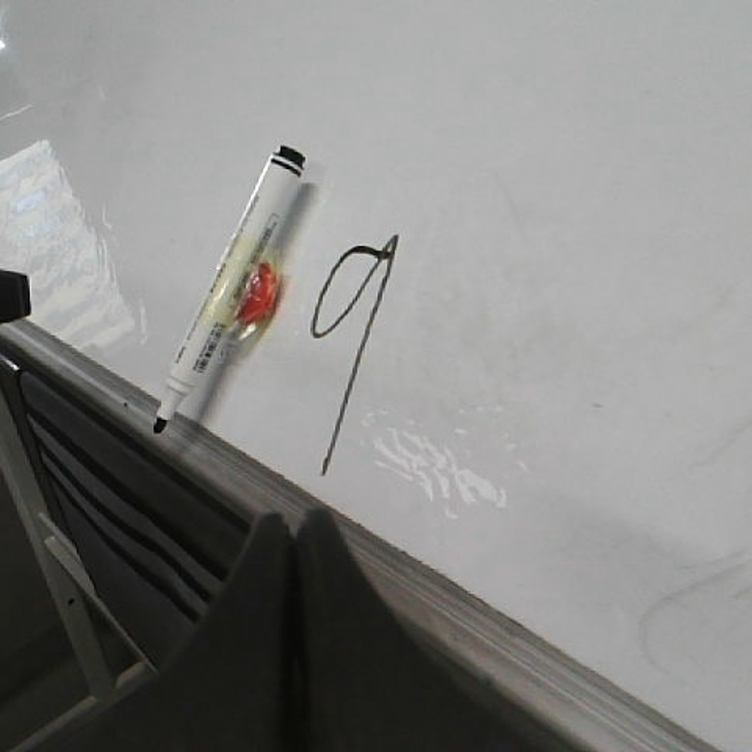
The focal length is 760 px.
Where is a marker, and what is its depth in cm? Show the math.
Pixel: (276, 188)
Edge pixels: (169, 418), (294, 151)
Size in pixels = √((294 - 169)² + (418 - 151)²) = 295 px
Real size ≈ 13.1 cm
Depth = focal length × real size / size in pixels = 760 × 13.1 / 295 = 33.7 cm
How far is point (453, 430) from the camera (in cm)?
26.4
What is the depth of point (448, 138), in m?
0.30
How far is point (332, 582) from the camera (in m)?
0.09
